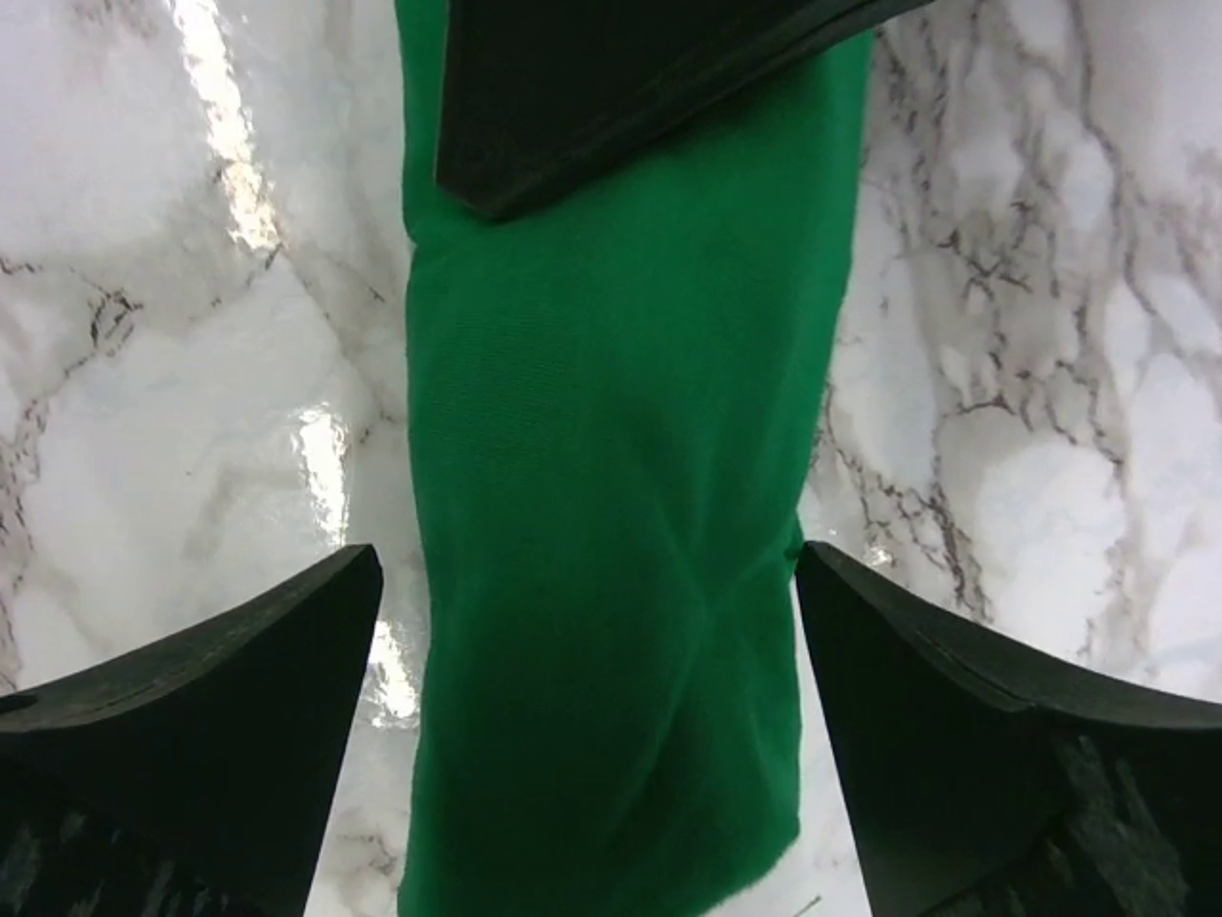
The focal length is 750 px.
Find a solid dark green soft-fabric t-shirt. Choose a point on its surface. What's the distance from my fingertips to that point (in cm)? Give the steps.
Where the fingertips would meet: pixel (585, 561), depth ≈ 14.9 cm
Solid dark green soft-fabric t-shirt: pixel (617, 348), depth ≈ 11.3 cm
Ahead = object depth - fingertip depth = 11.3 - 14.9 = -3.6 cm
Right of the fingertips ≈ 0.6 cm
Down from the fingertips ≈ -3.7 cm
Total distance = √(ahead² + right² + down²) = √((-3.6)² + 0.6² + (-3.7)²) = 5.2 cm
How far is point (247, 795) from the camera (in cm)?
9.7
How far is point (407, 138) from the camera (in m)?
0.142
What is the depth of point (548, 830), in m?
0.124
